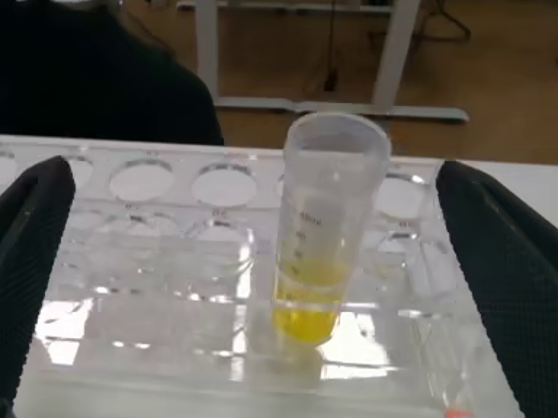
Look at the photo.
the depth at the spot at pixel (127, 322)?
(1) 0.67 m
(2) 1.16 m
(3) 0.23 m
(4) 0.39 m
(3) 0.23 m
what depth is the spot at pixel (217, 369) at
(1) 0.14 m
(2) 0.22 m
(2) 0.22 m
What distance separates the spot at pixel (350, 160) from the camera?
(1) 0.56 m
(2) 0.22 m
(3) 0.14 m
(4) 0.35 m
(3) 0.14 m
